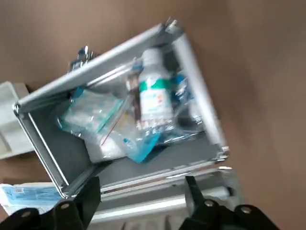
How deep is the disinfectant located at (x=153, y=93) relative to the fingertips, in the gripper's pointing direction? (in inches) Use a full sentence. The forward distance from the fingertips along the gripper's pointing direction to the disinfectant located at (x=153, y=93) is 3.9 inches.
